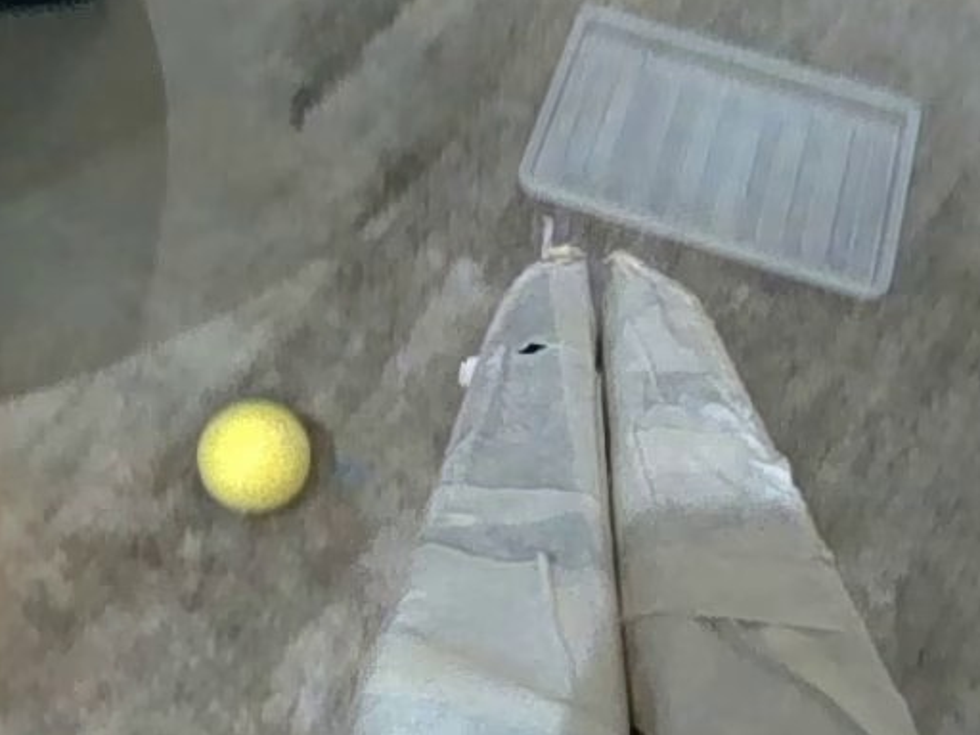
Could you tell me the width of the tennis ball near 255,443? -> Around 6.5 centimetres, I'd say.
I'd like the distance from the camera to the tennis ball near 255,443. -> The depth is 72.4 centimetres.
